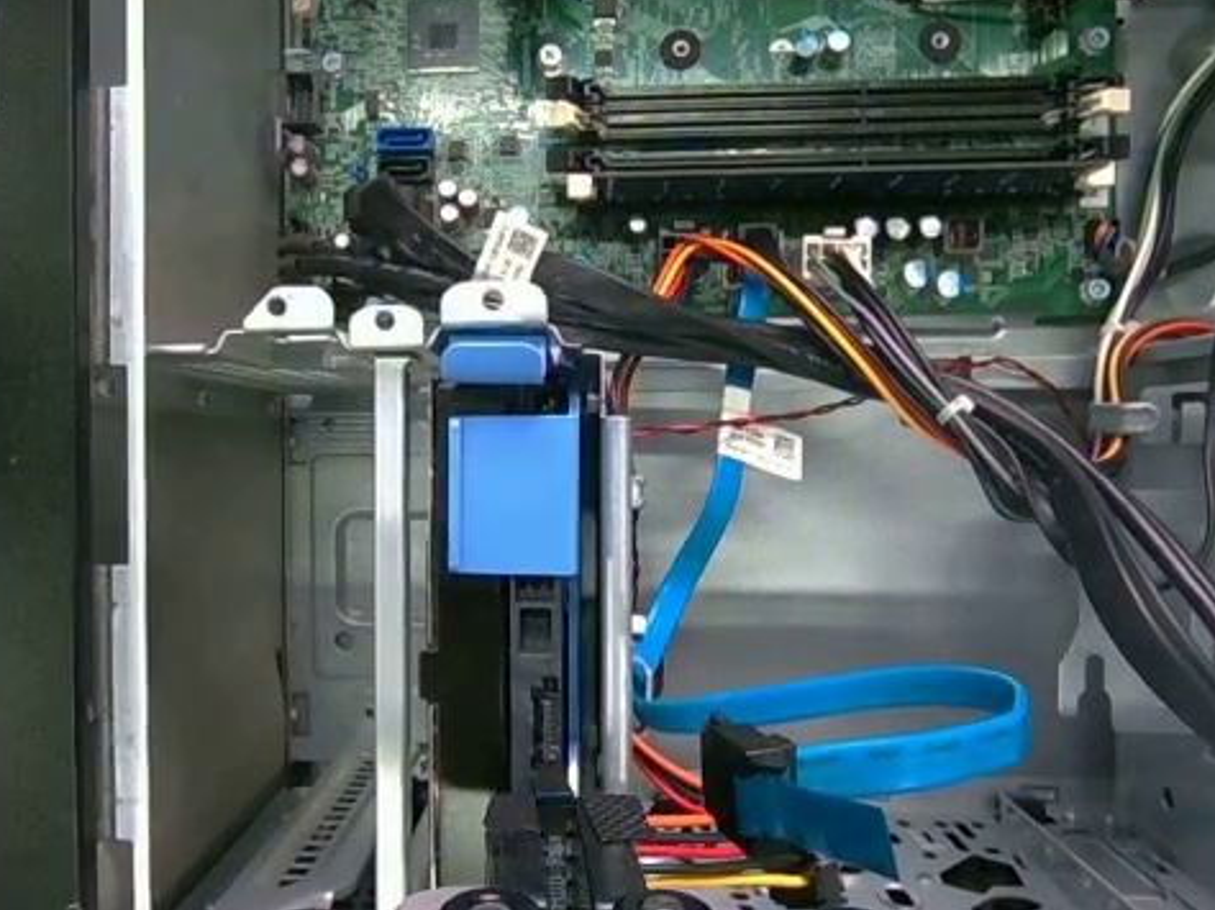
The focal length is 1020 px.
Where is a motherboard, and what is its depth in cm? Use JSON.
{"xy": [644, 34], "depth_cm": 30.4}
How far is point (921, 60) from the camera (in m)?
0.297
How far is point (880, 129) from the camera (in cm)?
28.8
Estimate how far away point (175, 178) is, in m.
0.219
